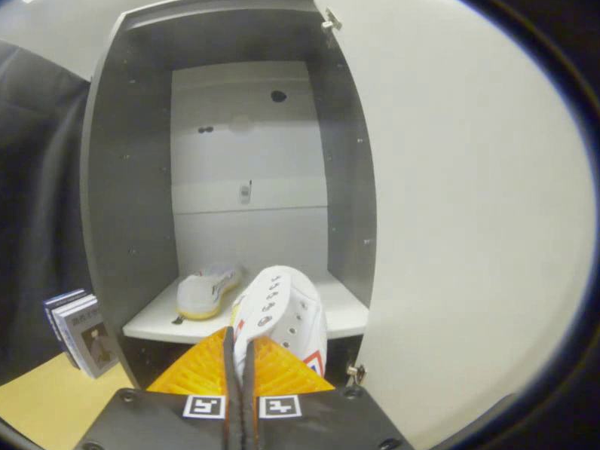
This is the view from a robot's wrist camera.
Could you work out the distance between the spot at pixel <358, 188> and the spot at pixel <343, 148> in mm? 86
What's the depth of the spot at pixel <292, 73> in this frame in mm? 469
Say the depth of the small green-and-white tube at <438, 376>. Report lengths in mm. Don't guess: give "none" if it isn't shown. none
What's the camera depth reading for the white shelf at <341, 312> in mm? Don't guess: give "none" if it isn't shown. 316
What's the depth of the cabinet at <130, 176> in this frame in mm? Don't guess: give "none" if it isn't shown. 288
